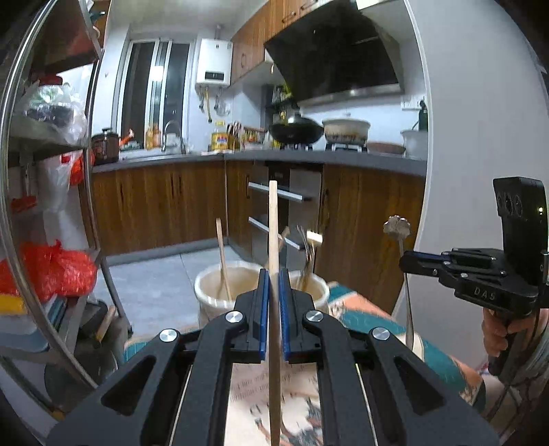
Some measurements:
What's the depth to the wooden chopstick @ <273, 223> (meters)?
approximately 0.15 meters
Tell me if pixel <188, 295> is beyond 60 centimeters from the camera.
yes
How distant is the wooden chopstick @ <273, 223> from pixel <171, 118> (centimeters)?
approximately 226 centimeters
